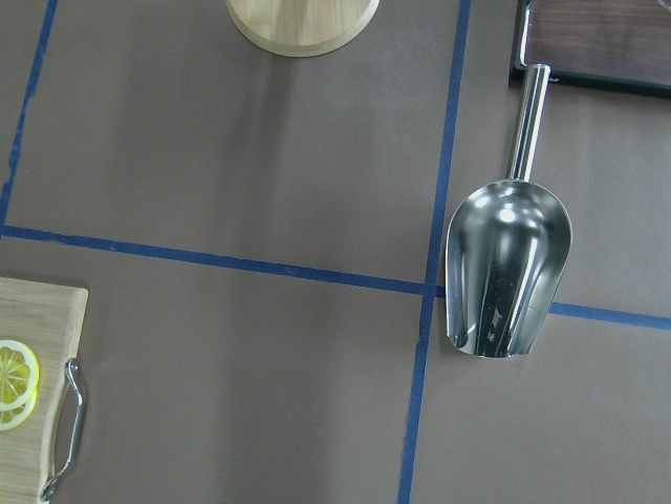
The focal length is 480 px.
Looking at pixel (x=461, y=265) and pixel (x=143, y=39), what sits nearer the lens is pixel (x=461, y=265).
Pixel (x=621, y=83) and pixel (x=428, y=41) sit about 18 cm from each other.
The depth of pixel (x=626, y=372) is 41 cm.
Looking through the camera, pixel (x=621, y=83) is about 43 cm away.
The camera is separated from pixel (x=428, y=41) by 45 cm.
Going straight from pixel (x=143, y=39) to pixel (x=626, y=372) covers 53 cm.
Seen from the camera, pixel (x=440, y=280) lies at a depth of 42 cm.
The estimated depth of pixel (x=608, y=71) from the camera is 43 cm.
